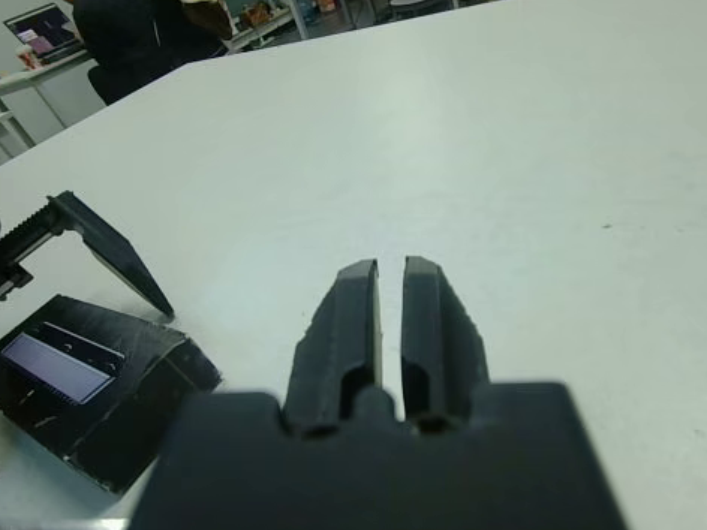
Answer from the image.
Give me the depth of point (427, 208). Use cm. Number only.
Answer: 24.0
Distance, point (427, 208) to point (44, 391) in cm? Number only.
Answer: 18.9
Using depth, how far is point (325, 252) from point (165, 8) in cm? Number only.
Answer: 298.9
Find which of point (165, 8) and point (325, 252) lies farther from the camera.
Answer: point (165, 8)
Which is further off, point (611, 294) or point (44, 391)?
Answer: point (44, 391)
